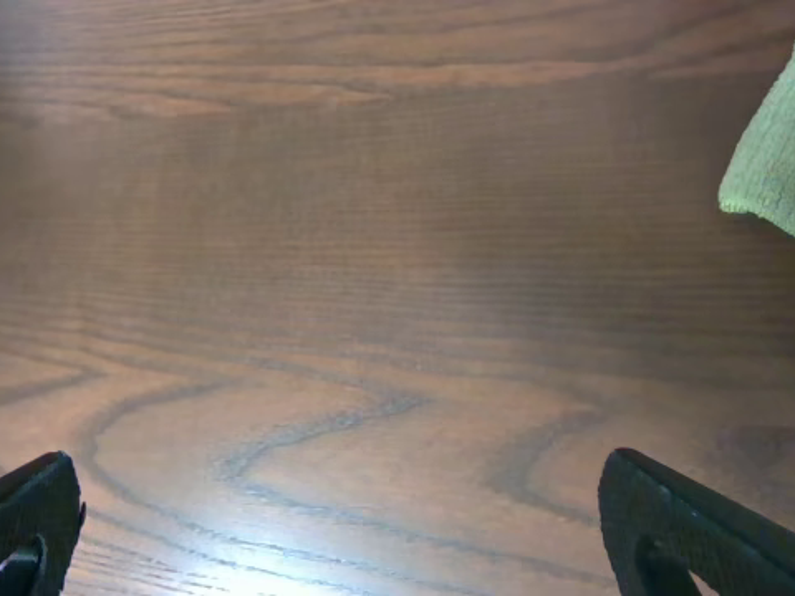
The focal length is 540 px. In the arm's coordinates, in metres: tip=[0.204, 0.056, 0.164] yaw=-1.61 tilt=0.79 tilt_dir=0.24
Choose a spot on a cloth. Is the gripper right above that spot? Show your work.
Cloth: pixel (794, 179)
Spot straight below the gripper: (433, 484)
Error right in the image ≈ 0.169 m
Error up in the image ≈ 0.130 m
Image right, in the arm's axes = (cos(yaw), sin(yaw)) = (cos(-1.61), sin(-1.61)) = (-0.039, -0.999)
Image up, in the arm's axes = (-sin(yaw), cos(yaw)) = (0.999, -0.039)
Move = error right × image right + error up × image up = 0.169 × (-0.039, -0.999) + 0.130 × (0.999, -0.039) = (0.123, -0.174) m
New position = tip + move = (0.204, 0.056) + (0.123, -0.174) = (0.327, -0.118) m
Distance to move = √(0.123² + (-0.174)²) = 0.213 m
Lined up (within 0.02 m)? 0.213 ≥ 0.02, so no
